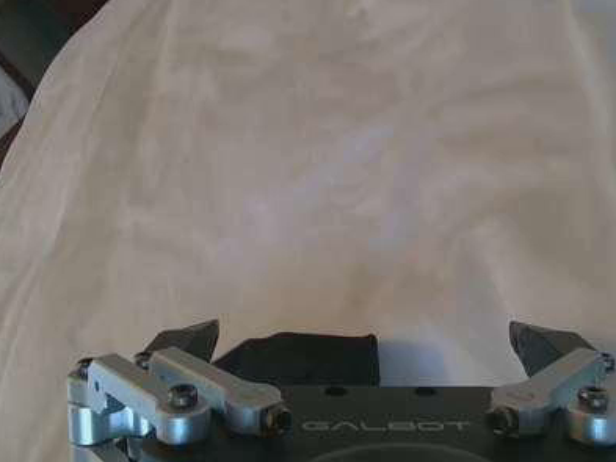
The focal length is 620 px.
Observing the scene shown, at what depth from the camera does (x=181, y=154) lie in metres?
0.56

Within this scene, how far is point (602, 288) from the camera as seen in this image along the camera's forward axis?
21.8cm

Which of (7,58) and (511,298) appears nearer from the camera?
(511,298)

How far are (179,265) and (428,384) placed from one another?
0.24m

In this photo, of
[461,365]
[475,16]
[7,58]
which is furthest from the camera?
[7,58]

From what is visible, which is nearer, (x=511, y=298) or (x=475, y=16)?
(x=511, y=298)

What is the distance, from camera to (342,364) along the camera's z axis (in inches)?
10.90

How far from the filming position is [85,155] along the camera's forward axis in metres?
0.74

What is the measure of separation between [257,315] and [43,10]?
3.25 m

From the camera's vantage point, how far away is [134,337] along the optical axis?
1.438 feet

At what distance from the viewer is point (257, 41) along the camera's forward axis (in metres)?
0.60

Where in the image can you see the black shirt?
(298, 357)

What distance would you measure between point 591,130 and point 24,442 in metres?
0.42

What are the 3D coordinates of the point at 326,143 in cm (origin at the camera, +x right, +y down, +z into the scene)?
(1.3, -5.9, 41.0)

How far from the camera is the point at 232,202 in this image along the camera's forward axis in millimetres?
448

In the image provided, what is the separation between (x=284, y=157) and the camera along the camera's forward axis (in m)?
0.44

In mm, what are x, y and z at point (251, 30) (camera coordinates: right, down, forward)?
(-58, -208, 626)

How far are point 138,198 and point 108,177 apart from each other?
4.32 inches
